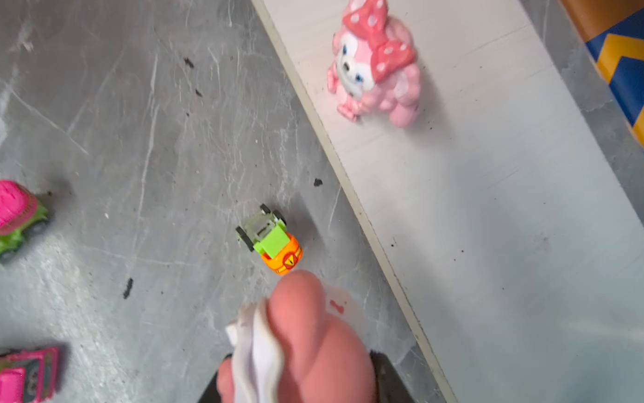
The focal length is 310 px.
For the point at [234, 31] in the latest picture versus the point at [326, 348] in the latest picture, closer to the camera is the point at [326, 348] in the latest picture.
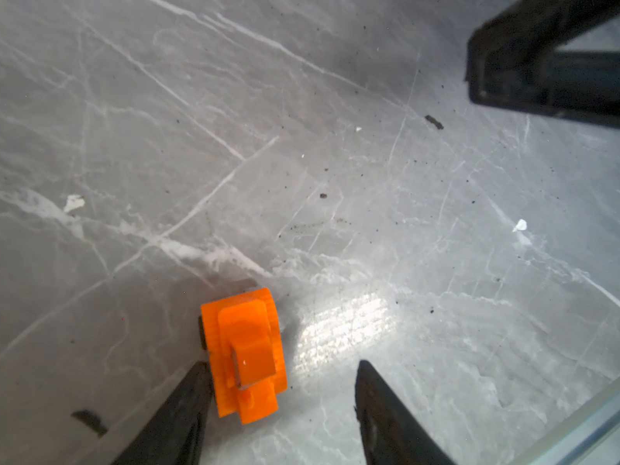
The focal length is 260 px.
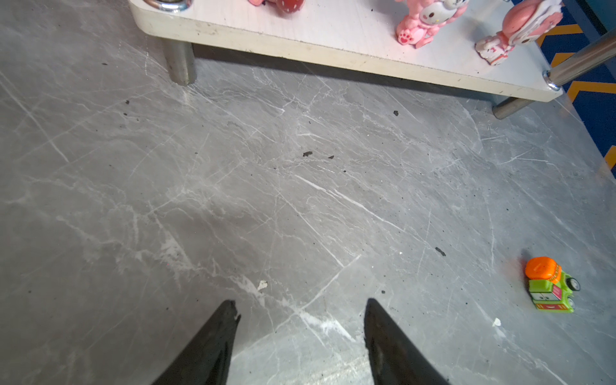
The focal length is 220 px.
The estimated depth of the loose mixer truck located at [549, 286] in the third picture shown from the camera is 9.2 inches.
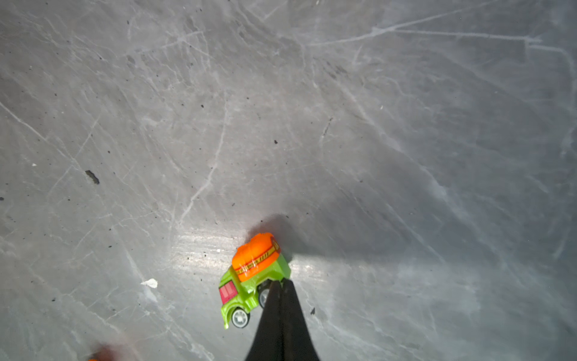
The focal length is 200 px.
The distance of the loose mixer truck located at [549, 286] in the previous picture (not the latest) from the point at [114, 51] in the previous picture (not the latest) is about 18.8 inches.
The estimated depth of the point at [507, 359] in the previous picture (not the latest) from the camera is 8.4 inches.
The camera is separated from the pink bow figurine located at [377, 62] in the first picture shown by 5.8 inches.
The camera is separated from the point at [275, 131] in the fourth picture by 5.5 inches.
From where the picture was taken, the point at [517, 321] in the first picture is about 8.5 inches away.
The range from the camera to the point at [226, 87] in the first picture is 10.1 inches.
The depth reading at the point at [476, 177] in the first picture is 8.8 inches.
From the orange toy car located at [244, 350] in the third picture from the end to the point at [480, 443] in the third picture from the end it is 6.5 inches.
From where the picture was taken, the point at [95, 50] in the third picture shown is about 7.0 inches away.
